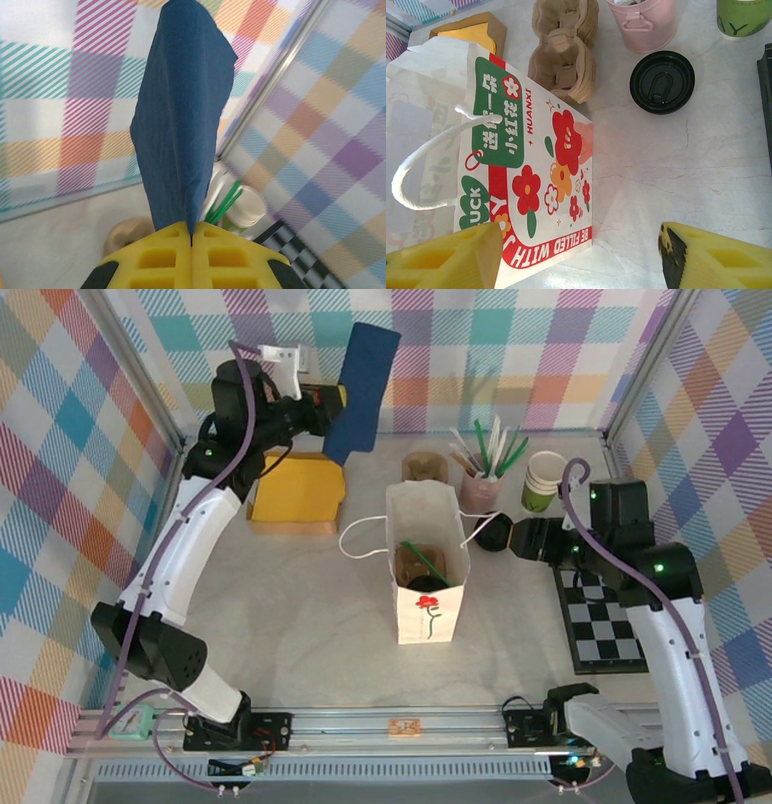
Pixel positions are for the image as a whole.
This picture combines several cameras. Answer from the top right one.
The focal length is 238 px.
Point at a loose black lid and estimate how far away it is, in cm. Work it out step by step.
Position in the image: (662, 81)
Endpoints: (630, 82), (694, 82)
Apparent size = 694 − 630 = 64 px
Physical size ≈ 9.0 cm
Depth = focal length × physical size / apparent size = 238 × 9.0 / 64 = 33.5 cm
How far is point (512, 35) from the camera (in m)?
0.564
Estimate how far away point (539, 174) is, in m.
0.249
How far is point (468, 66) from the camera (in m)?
0.188
